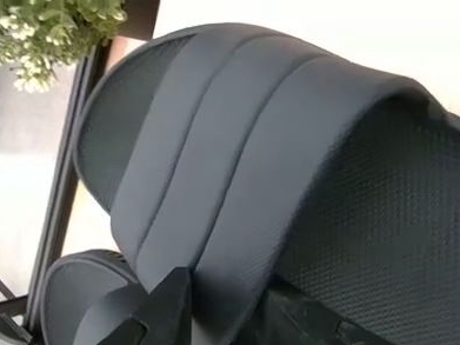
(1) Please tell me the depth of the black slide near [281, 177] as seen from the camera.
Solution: 8.7 centimeters
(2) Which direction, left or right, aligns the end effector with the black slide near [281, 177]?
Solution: right
